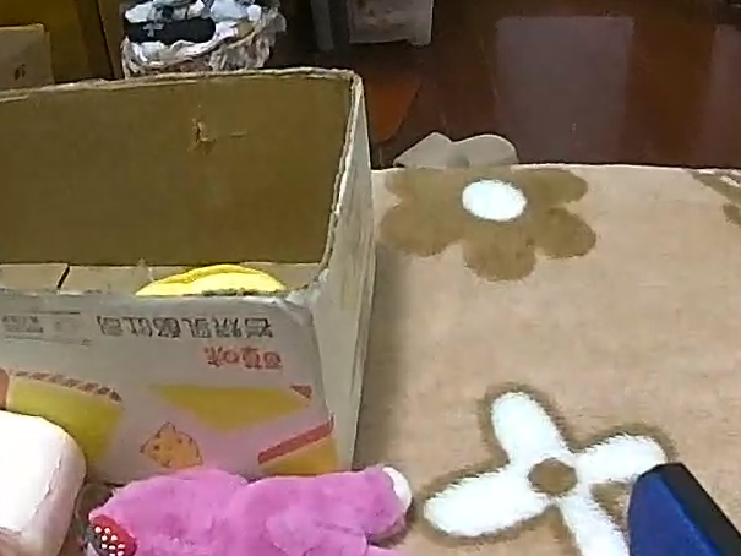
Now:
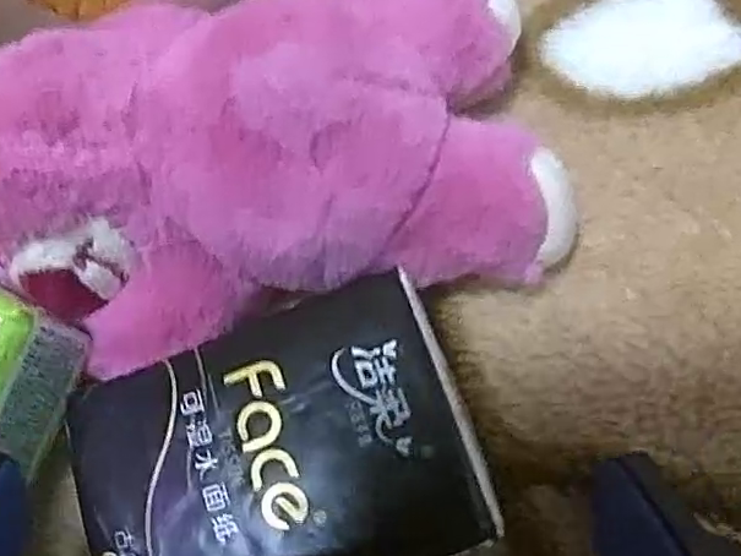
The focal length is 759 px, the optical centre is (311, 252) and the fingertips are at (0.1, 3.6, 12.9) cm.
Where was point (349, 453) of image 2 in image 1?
out of view
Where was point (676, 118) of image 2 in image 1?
[495, 546]
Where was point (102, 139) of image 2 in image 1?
[197, 541]
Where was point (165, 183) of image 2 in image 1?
out of view
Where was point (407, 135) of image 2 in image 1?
[346, 554]
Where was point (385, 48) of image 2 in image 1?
[339, 511]
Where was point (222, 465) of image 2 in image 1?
out of view
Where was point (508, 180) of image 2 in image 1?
out of view
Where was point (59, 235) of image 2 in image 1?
out of view
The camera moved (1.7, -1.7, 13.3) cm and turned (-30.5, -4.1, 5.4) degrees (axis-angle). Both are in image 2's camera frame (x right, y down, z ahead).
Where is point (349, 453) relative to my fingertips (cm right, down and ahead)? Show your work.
In image 1: out of view, so can't triangulate
Depth ≈ 10.9 cm
Right of the camera = (x - centre x) * depth / focal length = (349 - 311) * 10.9 / 759 = 0.5 cm
Down from the camera = (y - centre y) * depth / focal length = (453 - 252) * 10.9 / 759 = 2.9 cm
From the fingertips = (right, down, depth) - fingertips = (0.5, 2.9, 10.9) - (0.1, 3.6, 12.9) = (0.4, -0.7, -2.0) cm
Would closing now pinch that exact spot? maybe
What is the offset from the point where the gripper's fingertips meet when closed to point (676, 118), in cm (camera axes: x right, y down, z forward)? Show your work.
In image 1: (495, 546)
Lens distortion: too large to triangulate
Depth ≈ 13.7 cm
Right of the camera ≈ 7.3 cm
Down from the camera ≈ -2.7 cm
From the fingertips = (right, down, depth) - fingertips = (7.3, -2.7, 13.7) - (0.1, 3.6, 12.9) = (7.2, -6.3, 0.8) cm
Would closing now pinch that exact spot? no
